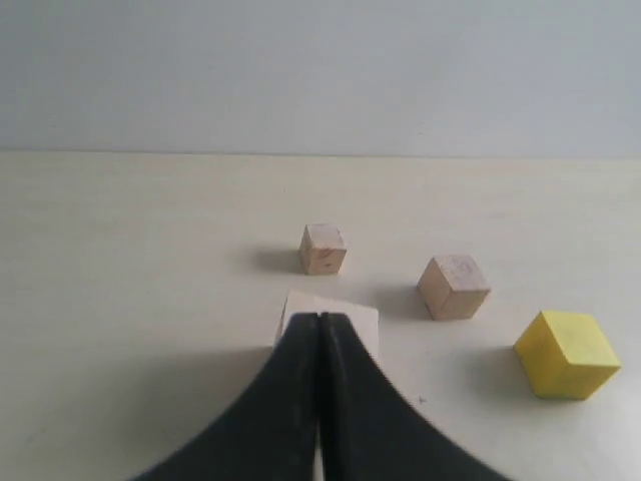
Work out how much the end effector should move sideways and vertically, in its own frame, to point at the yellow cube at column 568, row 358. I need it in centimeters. right: 23.0 cm; down: 21.2 cm
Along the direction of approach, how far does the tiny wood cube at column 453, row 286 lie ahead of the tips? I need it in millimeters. ~356 mm
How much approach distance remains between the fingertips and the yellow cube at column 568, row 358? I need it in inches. ~11.3 in
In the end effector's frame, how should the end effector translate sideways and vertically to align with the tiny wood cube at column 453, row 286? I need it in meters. right: 0.139 m; down: 0.175 m
